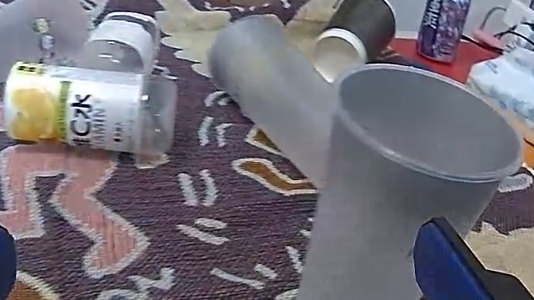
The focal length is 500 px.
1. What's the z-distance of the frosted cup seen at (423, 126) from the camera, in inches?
About 9.0 in
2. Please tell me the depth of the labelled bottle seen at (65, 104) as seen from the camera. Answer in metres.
About 0.361 m
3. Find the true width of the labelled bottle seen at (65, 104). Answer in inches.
About 2.3 in
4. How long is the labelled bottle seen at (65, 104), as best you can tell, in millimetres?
About 132 mm
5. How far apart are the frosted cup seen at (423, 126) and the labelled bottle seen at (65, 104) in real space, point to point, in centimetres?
About 24.9 cm
